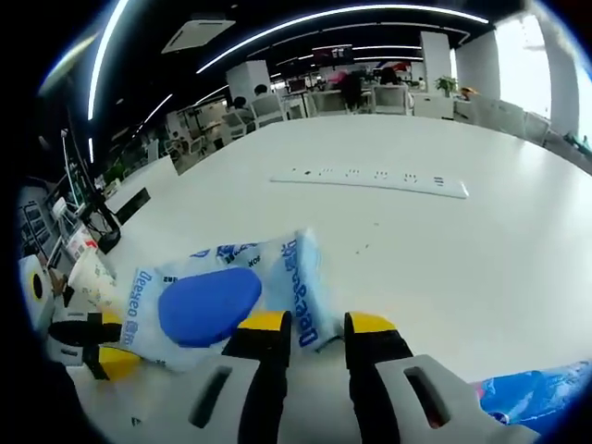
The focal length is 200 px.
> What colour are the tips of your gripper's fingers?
Yellow and black.
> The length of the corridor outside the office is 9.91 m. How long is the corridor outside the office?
The corridor outside the office is 9.91 m long.
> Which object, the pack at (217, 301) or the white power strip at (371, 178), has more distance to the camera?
The white power strip.
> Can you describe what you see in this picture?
Your gripper is over a white table holding plastic-wrapped packs, a cup and other items, with an open office of desks, chairs and people in the background.
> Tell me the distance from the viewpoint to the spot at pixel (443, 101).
195.7 cm.
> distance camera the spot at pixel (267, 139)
60.2 cm.
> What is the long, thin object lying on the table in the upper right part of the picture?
It is a power strip with several sockets.
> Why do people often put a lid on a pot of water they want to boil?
A lid keeps the heat in, so the water boils sooner.
